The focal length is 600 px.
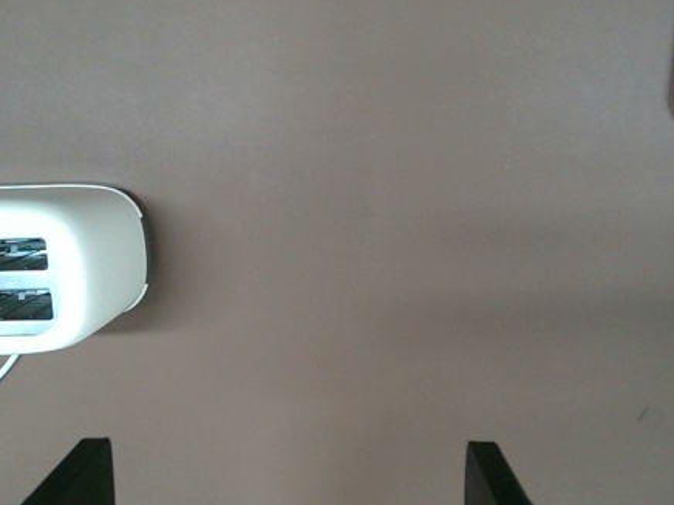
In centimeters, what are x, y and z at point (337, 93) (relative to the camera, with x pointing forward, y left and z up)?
(60.7, 0.0, 16.2)

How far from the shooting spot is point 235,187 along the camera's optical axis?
62.3 cm

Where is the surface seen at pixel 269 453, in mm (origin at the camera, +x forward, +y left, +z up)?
(672, 76, -226)

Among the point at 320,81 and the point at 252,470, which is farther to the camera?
the point at 252,470

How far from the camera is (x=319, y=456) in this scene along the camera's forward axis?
673 millimetres

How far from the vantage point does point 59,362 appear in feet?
2.147

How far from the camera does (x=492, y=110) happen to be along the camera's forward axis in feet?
2.002

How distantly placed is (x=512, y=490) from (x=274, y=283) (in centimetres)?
52.7

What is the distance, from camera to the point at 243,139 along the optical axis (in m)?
0.615

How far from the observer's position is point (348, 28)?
59.6 cm

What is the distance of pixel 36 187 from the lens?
0.612m

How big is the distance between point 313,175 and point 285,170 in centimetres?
2.9

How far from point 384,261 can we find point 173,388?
0.888 ft

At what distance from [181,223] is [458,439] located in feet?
1.264

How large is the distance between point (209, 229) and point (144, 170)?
90 mm

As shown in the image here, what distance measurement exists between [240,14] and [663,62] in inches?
16.83

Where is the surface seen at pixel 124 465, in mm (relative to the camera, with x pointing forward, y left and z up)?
(675, 242, -242)

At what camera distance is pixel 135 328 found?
0.648 m

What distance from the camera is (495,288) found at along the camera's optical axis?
64.1cm

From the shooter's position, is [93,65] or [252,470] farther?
[252,470]
